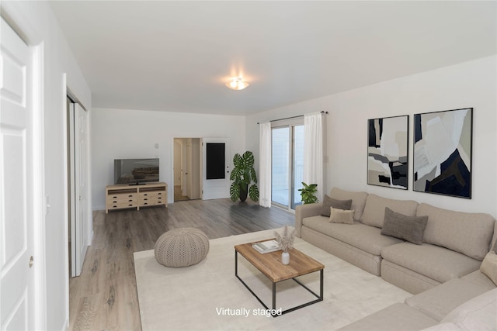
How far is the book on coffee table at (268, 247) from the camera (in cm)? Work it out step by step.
Edges: (254, 249), (278, 243)
Real span ≈ 28.9 cm
Apparent span = sqrt((278 - 254)^2 + (249 - 243)^2) = 25 px
Focal length ≈ 270 px
Distance = focal length * real span / apparent span = 270 * 28.9 / 25 = 312.1 cm
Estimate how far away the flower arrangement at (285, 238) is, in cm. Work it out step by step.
Edges: (286, 225), (286, 252)
Real span ≈ 27.9 cm
Apparent span = 252 - 225 = 27 px
Distance = focal length * real span / apparent span = 270 * 27.9 / 27 = 279.0 cm
